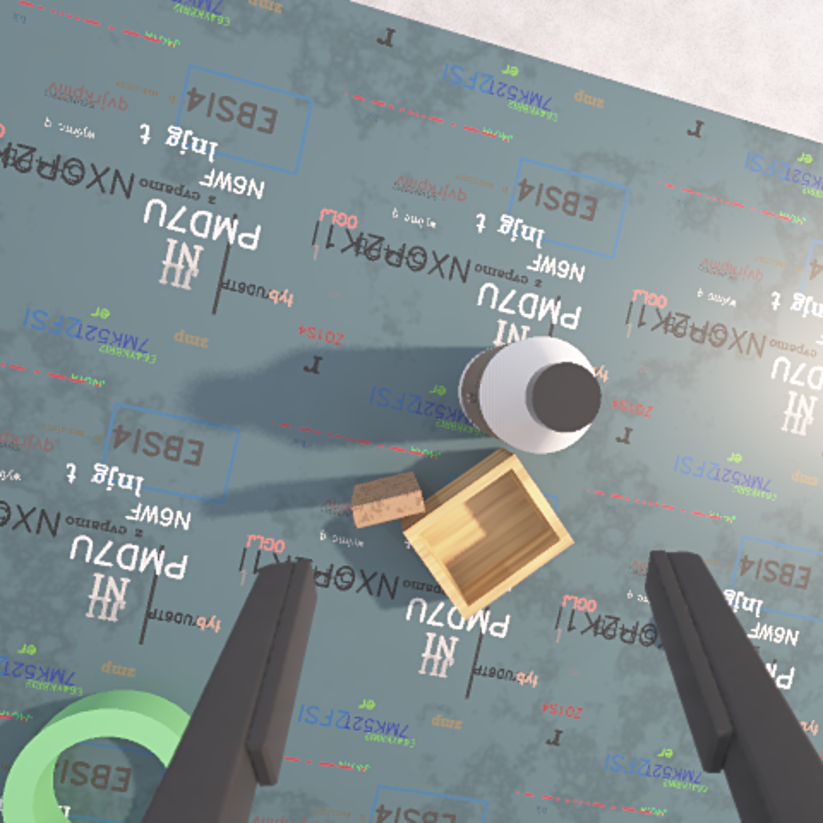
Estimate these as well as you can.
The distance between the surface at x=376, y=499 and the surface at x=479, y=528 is 0.097 meters.
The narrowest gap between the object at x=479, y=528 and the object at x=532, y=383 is 0.007 meters.
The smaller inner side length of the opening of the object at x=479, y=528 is 0.051 meters.
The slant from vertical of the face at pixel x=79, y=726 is 90°.
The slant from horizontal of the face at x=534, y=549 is 88°.
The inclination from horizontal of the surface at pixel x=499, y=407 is 62°.
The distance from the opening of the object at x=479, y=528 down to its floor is 0.036 meters.
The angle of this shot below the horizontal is 86°.
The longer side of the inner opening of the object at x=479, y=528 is 0.066 meters.
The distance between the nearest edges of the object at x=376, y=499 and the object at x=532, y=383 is 0.047 meters.
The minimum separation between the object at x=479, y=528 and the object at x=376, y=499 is 0.009 meters.
